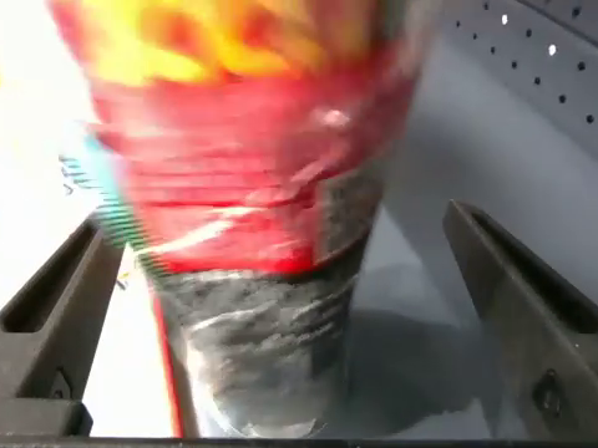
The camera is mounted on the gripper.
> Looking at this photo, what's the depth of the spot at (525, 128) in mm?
335 mm.
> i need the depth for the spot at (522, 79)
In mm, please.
342 mm.
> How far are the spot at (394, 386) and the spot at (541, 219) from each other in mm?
156 mm.
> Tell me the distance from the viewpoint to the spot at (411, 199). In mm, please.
289 mm.
